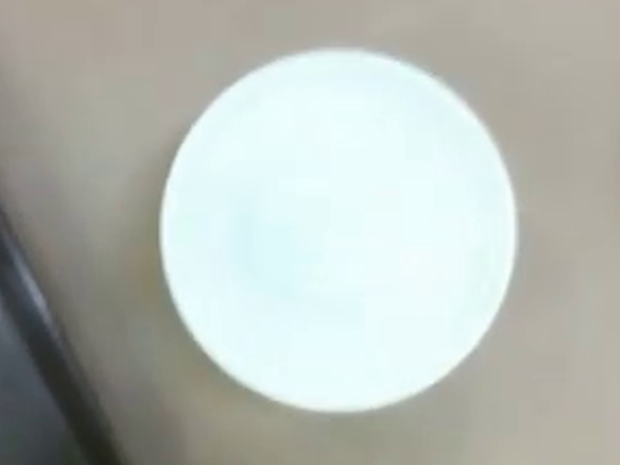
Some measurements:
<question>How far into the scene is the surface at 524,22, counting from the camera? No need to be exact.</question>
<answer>Around 13 inches.</answer>
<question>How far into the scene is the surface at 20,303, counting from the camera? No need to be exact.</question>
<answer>Around 10 inches.</answer>
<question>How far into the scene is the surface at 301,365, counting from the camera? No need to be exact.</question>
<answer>Around 9 inches.</answer>
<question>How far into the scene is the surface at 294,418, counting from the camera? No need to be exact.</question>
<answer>Around 11 inches.</answer>
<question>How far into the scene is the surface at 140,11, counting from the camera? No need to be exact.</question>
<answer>Around 11 inches.</answer>
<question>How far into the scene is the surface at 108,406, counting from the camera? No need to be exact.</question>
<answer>Around 10 inches.</answer>
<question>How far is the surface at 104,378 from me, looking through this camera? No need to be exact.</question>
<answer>Around 10 inches.</answer>
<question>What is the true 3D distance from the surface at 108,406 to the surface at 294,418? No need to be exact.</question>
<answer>Around 3 inches.</answer>
